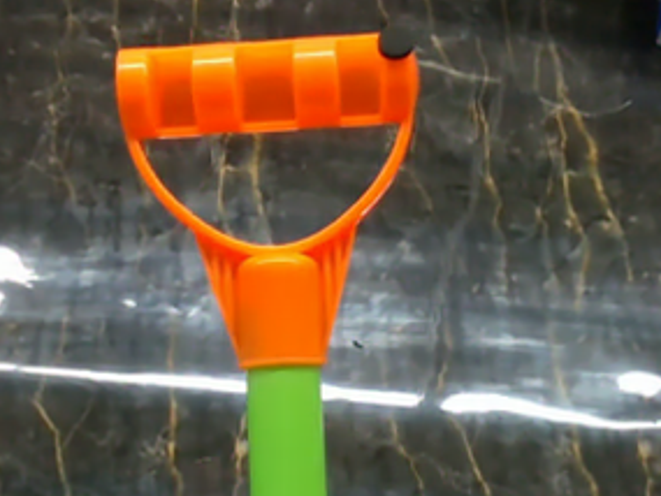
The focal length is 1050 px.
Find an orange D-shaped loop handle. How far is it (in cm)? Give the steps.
Location: (316, 82)
Opposite edges: (265, 43), (285, 364)
Span in pixels = √((285 − 265)² + (364 − 43)²) = 322 px
Actual span ≈ 5.4 cm
Distance = focal length × actual span / span in pixels = 1050 × 5.4 / 322 = 17.6 cm
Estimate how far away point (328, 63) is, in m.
0.173
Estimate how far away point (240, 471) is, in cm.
36.9
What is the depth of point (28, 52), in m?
0.471
